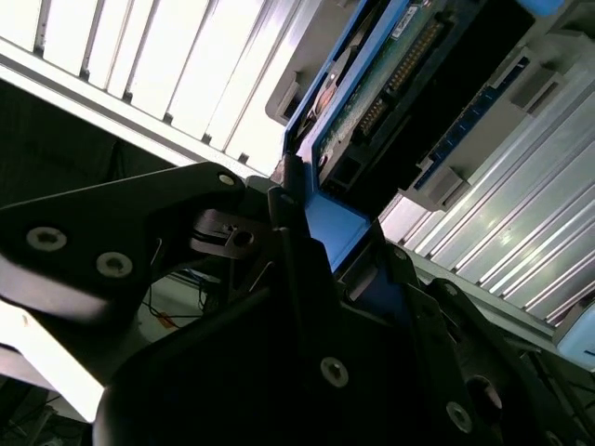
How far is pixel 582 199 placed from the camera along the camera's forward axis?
1.247 ft

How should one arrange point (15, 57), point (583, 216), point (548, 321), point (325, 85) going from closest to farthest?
point (325, 85), point (15, 57), point (583, 216), point (548, 321)

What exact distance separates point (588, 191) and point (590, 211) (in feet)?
0.09

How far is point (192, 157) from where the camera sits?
1.208 feet

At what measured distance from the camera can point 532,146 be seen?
352 millimetres

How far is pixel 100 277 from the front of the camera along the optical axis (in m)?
0.07

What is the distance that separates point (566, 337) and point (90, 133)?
1329 mm

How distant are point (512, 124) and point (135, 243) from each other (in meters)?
0.36

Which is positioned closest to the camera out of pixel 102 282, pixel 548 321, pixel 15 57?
pixel 102 282

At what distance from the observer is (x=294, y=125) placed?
23.8 centimetres

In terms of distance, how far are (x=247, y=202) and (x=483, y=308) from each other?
0.45 m

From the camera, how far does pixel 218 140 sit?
1.176 ft

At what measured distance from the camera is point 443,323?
0.09m

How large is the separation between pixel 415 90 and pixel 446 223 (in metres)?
0.32

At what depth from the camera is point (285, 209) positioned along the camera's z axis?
109mm

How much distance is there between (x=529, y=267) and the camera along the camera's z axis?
0.43 m

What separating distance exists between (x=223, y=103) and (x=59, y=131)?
1.14 m

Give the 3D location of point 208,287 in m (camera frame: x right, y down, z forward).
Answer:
(-0.310, 0.236, 1.301)

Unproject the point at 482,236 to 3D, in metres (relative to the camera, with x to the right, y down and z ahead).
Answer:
(0.208, 0.017, 0.408)

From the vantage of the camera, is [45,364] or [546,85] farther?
[546,85]

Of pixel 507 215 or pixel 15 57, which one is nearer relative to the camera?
pixel 15 57

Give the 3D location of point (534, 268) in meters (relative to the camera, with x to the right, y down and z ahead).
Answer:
(0.282, 0.057, 0.432)

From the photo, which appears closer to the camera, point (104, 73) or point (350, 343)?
point (350, 343)
